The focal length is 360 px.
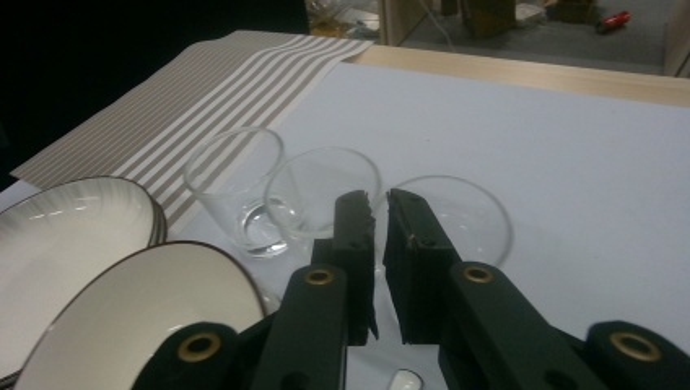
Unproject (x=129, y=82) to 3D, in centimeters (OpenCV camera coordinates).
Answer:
(-54.0, -28.5, 87.9)

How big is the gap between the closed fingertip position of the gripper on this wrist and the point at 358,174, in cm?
12.6

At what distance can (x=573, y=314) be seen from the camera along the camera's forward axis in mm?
225

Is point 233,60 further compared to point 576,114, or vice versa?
point 233,60

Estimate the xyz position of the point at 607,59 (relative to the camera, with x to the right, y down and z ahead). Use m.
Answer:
(1.142, -0.594, 1.525)

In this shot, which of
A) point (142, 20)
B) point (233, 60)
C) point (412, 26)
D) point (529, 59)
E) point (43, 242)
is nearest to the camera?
point (43, 242)

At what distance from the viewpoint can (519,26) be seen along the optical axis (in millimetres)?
1803

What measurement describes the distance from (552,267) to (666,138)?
0.180 m

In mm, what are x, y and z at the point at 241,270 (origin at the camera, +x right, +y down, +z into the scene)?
(-38, 28, 131)

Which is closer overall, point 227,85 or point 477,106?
point 477,106

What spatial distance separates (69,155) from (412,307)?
0.528 meters

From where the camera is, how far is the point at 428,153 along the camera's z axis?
1.134ft

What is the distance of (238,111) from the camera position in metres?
0.452

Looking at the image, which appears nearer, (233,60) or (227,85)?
(227,85)

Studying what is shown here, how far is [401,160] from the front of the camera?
345 millimetres

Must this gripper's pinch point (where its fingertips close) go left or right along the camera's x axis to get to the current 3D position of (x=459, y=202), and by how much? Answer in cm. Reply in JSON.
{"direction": "right", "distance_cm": 5.9}

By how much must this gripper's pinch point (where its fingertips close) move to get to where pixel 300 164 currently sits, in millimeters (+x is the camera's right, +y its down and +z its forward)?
(-39, -28, 130)

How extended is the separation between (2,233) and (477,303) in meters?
0.403

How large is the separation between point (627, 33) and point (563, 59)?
1.210 ft

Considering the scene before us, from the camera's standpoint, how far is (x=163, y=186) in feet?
1.234

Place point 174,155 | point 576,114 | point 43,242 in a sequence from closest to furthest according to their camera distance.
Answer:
point 43,242
point 576,114
point 174,155

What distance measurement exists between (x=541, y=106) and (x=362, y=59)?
10.55 inches

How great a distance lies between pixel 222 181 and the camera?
0.924 ft

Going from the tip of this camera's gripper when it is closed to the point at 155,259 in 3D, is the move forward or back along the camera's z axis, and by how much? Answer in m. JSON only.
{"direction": "forward", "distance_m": 0.039}

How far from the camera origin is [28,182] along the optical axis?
42.2 cm

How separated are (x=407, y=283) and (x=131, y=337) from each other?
0.474ft

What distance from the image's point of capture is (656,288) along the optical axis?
228mm
